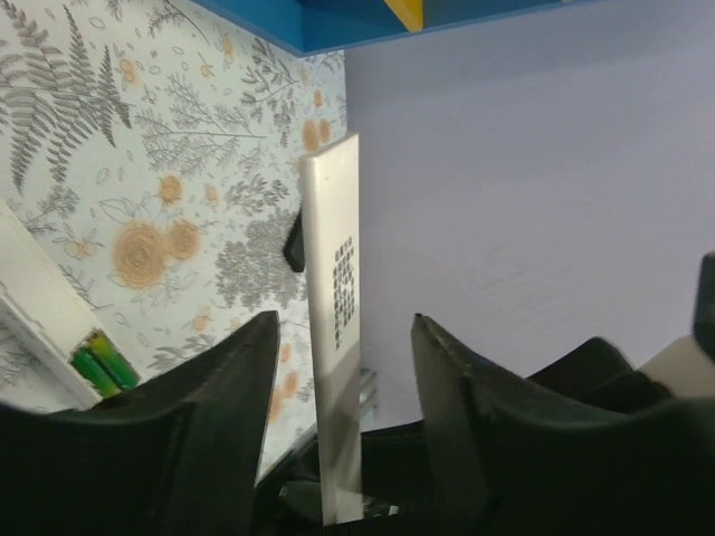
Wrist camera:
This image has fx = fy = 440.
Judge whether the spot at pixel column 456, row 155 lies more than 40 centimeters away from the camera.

yes

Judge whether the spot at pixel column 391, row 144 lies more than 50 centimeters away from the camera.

yes

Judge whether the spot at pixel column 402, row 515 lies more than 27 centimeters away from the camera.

no

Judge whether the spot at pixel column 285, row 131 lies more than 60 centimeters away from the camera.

no

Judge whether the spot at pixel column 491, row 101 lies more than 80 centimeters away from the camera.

no

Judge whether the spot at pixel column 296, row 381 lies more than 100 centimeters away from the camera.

no

